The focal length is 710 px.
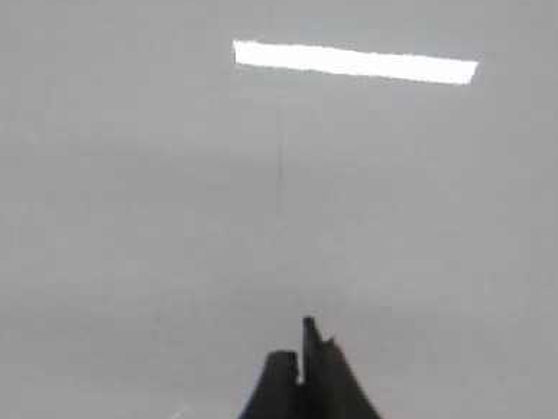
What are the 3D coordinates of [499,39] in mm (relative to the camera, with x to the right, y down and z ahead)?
(91, -70, 293)

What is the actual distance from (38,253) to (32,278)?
1.1 cm

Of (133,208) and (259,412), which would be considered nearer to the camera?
(259,412)

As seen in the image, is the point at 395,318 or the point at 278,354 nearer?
the point at 278,354

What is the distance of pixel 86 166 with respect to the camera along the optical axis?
0.30m

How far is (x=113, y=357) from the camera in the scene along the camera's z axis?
315 millimetres

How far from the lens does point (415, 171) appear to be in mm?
301

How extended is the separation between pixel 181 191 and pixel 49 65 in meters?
0.07

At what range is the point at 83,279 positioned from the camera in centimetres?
31.0

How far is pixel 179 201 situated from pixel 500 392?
0.539 ft

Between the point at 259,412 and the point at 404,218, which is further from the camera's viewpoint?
the point at 404,218

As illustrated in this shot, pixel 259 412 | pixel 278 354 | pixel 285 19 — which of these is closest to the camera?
pixel 259 412

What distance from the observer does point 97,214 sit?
0.31m

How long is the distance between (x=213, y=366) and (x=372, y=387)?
0.233 feet

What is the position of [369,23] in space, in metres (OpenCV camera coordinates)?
(0.037, -0.077, 0.293)

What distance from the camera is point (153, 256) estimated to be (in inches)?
12.11

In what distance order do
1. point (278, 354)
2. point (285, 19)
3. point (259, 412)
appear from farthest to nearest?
point (285, 19) > point (278, 354) > point (259, 412)

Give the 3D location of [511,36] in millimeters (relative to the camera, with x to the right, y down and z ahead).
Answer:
(96, -71, 293)

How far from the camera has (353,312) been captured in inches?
12.18

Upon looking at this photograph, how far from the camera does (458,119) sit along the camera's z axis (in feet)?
0.98

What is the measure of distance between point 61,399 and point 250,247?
10.8 cm

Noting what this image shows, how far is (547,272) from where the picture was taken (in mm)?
306

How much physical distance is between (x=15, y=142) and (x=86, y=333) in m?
0.09
